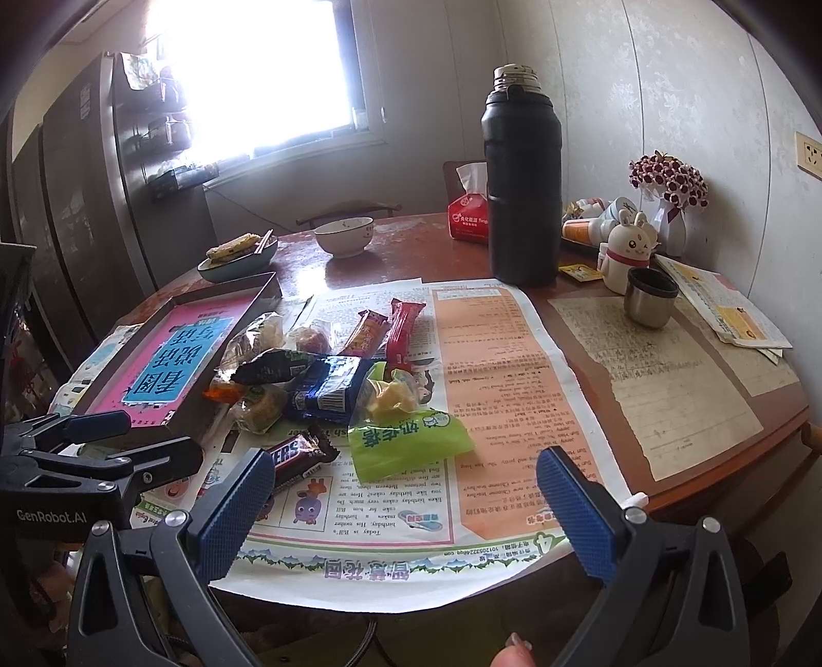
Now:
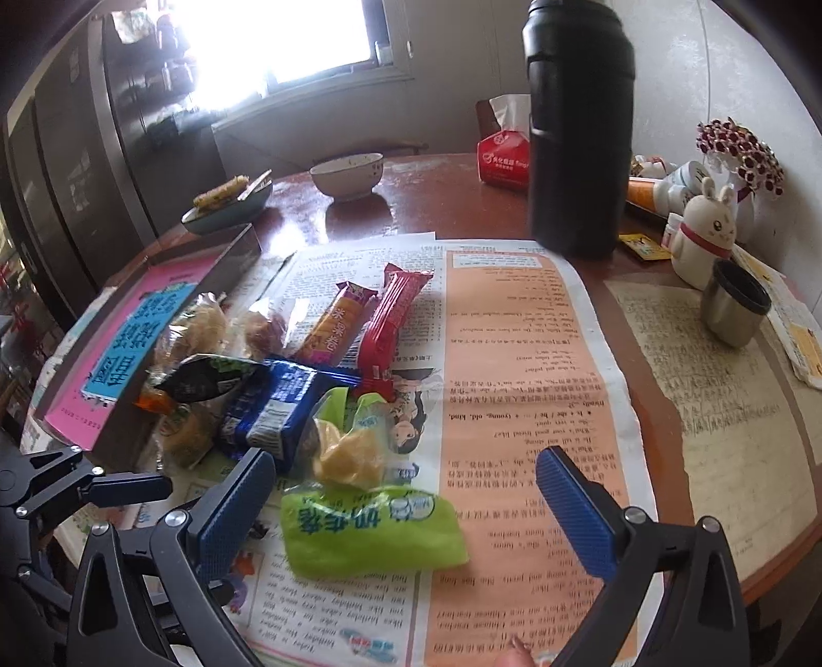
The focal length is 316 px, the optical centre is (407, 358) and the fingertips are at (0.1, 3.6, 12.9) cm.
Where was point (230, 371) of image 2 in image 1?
[299, 360]
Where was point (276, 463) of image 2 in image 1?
[340, 414]
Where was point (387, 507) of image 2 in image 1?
[421, 421]
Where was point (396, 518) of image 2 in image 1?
[428, 426]
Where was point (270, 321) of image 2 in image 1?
[318, 334]
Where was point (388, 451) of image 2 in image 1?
[416, 398]
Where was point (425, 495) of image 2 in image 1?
[443, 414]
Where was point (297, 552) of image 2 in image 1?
[363, 462]
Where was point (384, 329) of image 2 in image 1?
[400, 334]
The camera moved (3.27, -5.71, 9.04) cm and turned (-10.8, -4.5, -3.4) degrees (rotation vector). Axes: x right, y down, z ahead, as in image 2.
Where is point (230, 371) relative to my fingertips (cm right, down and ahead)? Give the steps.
Match in image 1: (299, 360)
Lens distortion: too large to triangulate
Depth ≈ 15.8 cm
Right of the camera ≈ -9.9 cm
Down from the camera ≈ 0.7 cm
From the fingertips = (right, down, depth) - fingertips = (-9.9, 0.7, 15.8) - (0.1, 3.6, 12.9) = (-10.0, -2.9, 2.9) cm
If I closed now, would that point be between the fingertips? no
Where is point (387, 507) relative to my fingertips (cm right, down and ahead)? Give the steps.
Match in image 1: (421, 421)
Lens distortion: too large to triangulate
Depth ≈ 11.8 cm
Right of the camera ≈ -0.8 cm
Down from the camera ≈ 6.1 cm
From the fingertips = (right, down, depth) - fingertips = (-0.8, 6.1, 11.8) - (0.1, 3.6, 12.9) = (-0.9, 2.5, -1.1) cm
If I closed now, would that point be between the fingertips? no
